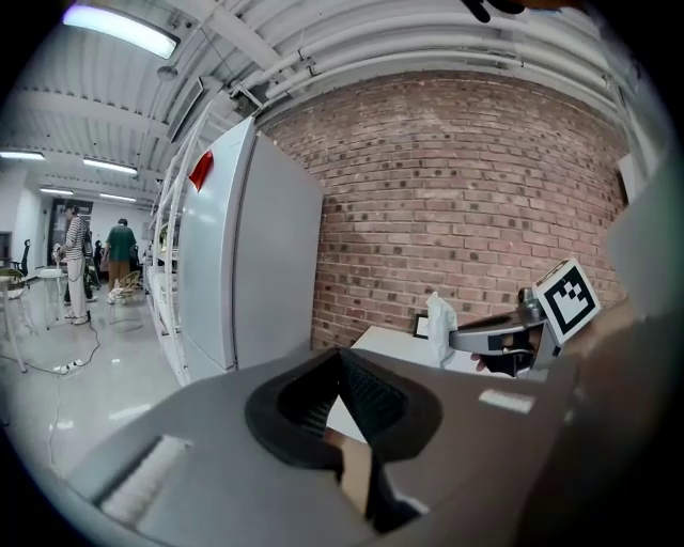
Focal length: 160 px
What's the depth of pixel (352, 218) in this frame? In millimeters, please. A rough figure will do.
872

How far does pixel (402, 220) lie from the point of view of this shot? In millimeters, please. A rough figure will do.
757

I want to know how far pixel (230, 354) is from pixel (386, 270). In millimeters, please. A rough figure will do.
752

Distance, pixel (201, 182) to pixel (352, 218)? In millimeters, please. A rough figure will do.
733

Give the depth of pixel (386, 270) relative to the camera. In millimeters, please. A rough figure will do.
797

